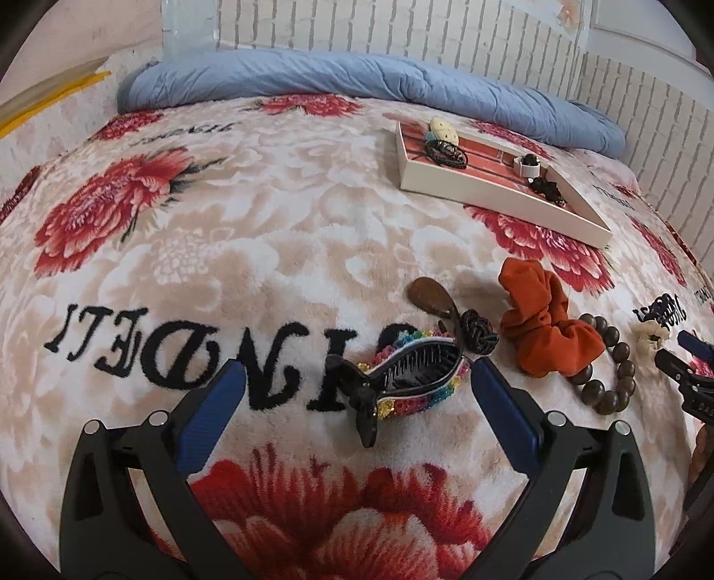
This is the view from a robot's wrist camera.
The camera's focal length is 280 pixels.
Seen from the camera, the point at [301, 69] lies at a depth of 23.1 in.
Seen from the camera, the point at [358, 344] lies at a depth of 5.9 in.
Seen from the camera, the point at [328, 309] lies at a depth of 6.4 in.
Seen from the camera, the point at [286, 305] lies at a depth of 6.4 in.
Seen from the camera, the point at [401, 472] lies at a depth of 4.1 in.
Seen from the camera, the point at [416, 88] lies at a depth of 25.5 in.
